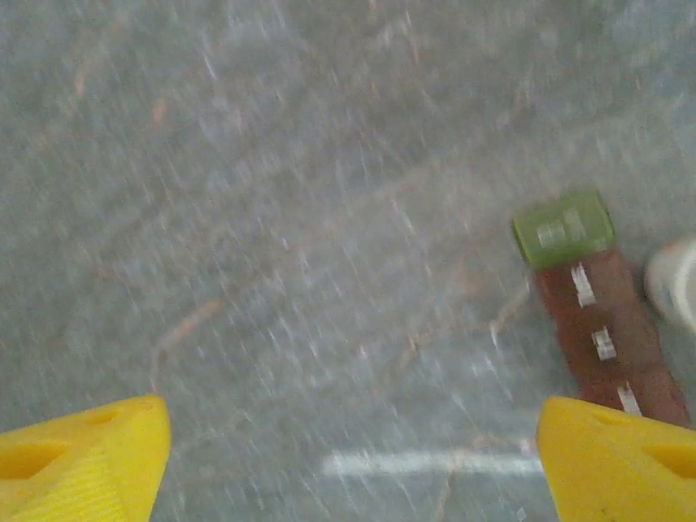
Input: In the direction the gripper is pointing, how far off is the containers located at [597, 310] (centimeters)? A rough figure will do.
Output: 10 centimeters
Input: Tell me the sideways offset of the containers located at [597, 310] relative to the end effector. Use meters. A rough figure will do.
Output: 0.11 meters to the right
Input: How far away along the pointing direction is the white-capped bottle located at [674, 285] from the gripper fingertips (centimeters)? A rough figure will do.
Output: 9 centimeters
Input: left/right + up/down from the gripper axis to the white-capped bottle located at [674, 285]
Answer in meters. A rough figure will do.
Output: 0.14 meters to the right and 0.02 meters down
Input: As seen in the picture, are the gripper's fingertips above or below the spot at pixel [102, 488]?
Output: above
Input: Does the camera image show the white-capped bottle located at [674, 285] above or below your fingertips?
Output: above
